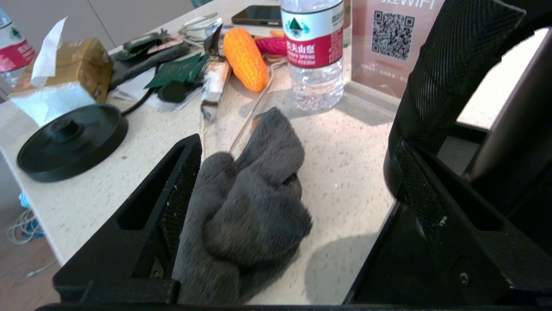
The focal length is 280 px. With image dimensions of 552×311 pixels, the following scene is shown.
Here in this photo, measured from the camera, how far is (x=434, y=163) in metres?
0.109

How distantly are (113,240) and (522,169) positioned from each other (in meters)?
0.176

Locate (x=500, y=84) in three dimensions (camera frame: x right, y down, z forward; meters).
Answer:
(0.256, -0.085, 0.319)

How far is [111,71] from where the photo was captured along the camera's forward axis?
0.504 m

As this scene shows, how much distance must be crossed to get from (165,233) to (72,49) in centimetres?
50.8

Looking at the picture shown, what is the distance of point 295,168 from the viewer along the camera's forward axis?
0.768ft

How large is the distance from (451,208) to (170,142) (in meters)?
0.329

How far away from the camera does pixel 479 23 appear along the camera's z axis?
90 mm

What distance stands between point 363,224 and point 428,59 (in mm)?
156

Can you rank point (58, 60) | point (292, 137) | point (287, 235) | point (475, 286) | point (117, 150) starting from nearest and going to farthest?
point (475, 286) < point (287, 235) < point (292, 137) < point (117, 150) < point (58, 60)

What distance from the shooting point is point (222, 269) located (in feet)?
0.574

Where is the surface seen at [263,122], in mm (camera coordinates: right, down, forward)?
(-14, -38, 302)

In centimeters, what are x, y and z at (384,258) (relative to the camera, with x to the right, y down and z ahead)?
(8.1, 7.4, 21.0)

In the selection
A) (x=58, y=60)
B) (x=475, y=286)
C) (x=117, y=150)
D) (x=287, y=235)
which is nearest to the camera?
(x=475, y=286)

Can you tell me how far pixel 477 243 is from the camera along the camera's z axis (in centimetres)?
7.7

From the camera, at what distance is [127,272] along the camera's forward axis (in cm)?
6.6

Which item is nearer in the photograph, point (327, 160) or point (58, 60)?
point (327, 160)

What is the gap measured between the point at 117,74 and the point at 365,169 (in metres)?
0.468

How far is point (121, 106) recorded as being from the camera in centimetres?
44.0

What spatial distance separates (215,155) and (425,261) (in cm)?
19.8

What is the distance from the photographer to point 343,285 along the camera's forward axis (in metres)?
0.204

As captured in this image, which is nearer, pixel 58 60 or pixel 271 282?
pixel 271 282

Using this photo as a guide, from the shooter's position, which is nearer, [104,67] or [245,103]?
[245,103]
